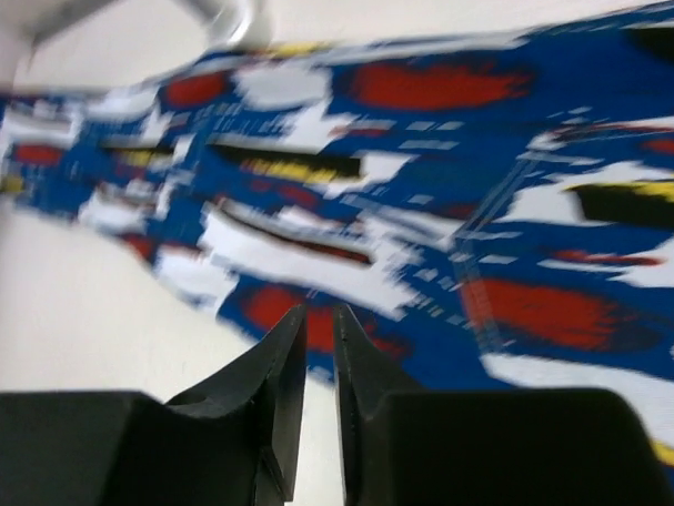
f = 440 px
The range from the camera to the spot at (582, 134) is 21.3 cm.
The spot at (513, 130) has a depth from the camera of 23.2 cm.
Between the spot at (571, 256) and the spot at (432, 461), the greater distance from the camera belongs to the spot at (571, 256).
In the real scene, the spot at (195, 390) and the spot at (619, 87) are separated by 22.9 cm, point to point.
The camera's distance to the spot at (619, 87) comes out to 20.7 cm.
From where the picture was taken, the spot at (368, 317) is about 25.1 cm away.
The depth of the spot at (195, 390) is 7.8 cm.
